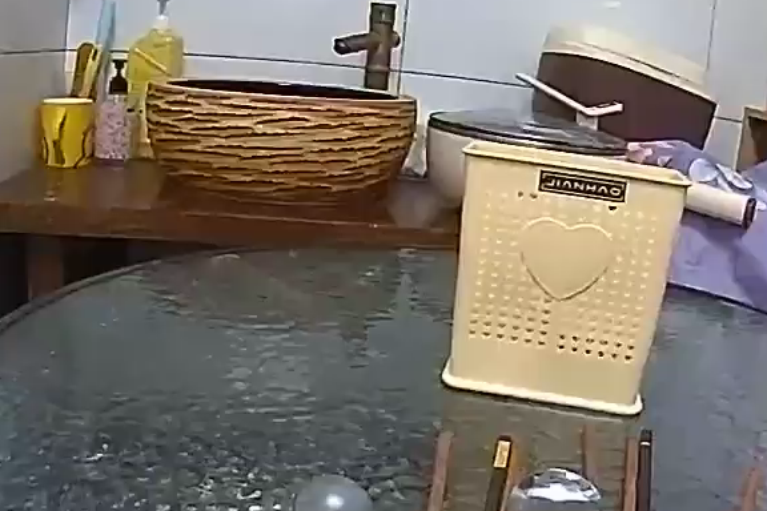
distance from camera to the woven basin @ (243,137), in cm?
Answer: 99.5cm
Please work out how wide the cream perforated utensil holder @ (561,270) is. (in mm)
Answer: 130mm
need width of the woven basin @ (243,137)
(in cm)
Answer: 14.6cm
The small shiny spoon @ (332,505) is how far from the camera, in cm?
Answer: 36.6cm
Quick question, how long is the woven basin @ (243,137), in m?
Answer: 0.350m
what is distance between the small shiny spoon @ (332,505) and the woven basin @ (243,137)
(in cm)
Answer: 70.7cm
